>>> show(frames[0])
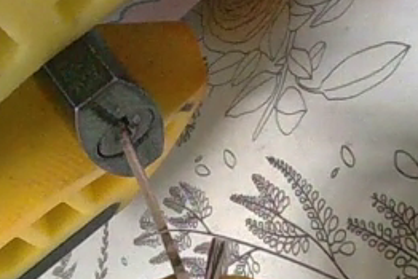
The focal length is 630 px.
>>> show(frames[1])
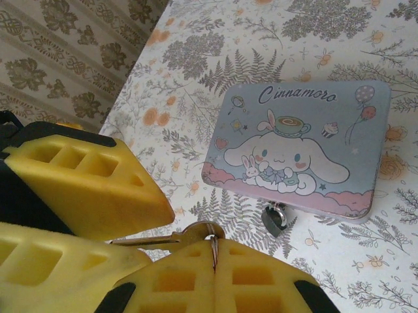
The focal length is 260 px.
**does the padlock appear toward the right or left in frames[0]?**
Left.

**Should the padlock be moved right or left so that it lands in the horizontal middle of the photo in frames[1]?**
Left.

